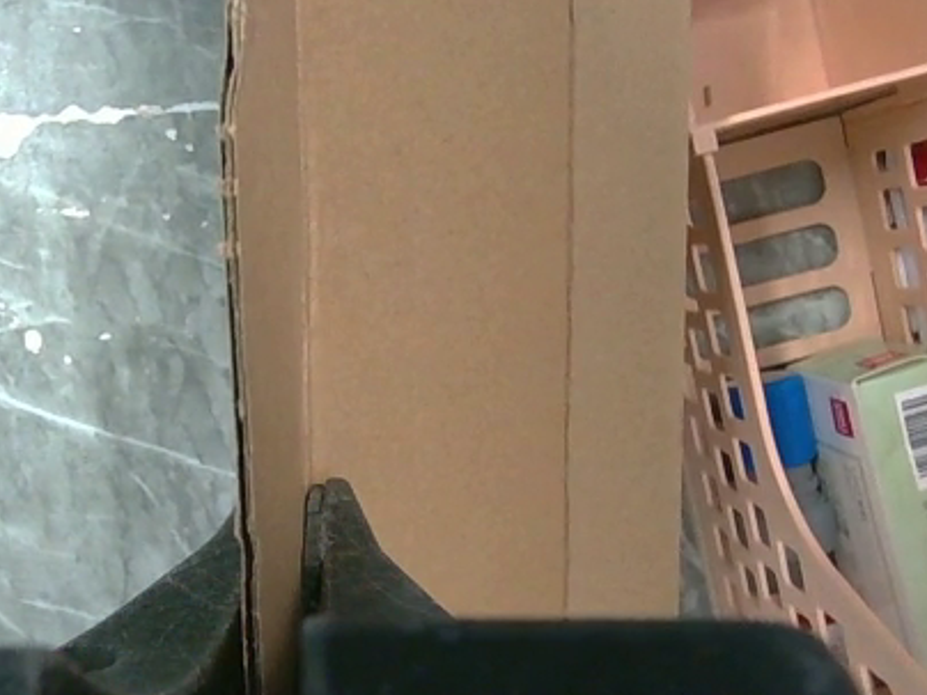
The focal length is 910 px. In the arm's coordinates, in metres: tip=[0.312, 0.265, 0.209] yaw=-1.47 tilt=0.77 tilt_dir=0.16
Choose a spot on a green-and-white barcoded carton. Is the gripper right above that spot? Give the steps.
Green-and-white barcoded carton: pixel (900, 464)
Spot straight below the gripper: (341, 435)
Gap right in the image ≈ 0.172 m
Gap up in the image ≈ -0.023 m
Image right, in the arm's axes = (cos(yaw), sin(yaw)) = (cos(-1.47), sin(-1.47)) = (0.101, -0.995)
Image up, in the arm's axes = (-sin(yaw), cos(yaw)) = (0.995, 0.101)
Move = gap right × image right + gap up × image up = 0.172 × (0.101, -0.995) + (-0.023) × (0.995, 0.101) = (-0.006, -0.173) m
New position = tip + move = (0.312, 0.265) + (-0.006, -0.173) = (0.306, 0.092) m
Length of the move = √((-0.006)² + (-0.173)²) = 0.173 m
Lined up (within 0.02 m)? 0.173 ≥ 0.02, so no
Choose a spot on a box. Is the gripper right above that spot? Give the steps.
Box: pixel (455, 90)
Spot straight below the gripper: (341, 435)
Gap right in the image ≈ 0.025 m
Gap up in the image ≈ 0.074 m
Image right, in the arm's axes = (cos(yaw), sin(yaw)) = (cos(-1.47), sin(-1.47)) = (0.101, -0.995)
Image up, in the arm's axes = (-sin(yaw), cos(yaw)) = (0.995, 0.101)
Move = gap right × image right + gap up × image up = 0.025 × (0.101, -0.995) + 0.074 × (0.995, 0.101) = (0.076, -0.017) m
New position = tip + move = (0.312, 0.265) + (0.076, -0.017) = (0.388, 0.248) m
Length of the move = √(0.076² + (-0.017)²) = 0.078 m
Lined up (within 0.02 m)? 0.078 ≥ 0.02, so no
